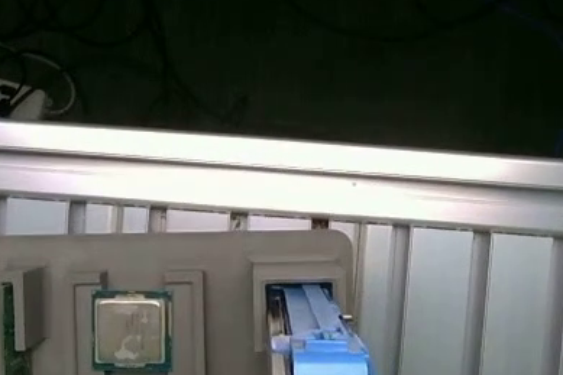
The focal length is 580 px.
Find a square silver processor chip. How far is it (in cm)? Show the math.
Position in the image: (130, 320)
Endpoints: (131, 291), (131, 368)
Size in pixels = 368 − 291 = 77 px
Physical size ≈ 3.5 cm
Depth = focal length × physical size ÷ size in pixels = 580 × 3.5 ÷ 77 = 26.4 cm
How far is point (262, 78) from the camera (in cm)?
110.2
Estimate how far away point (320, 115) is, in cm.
110.5
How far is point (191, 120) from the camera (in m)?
1.106
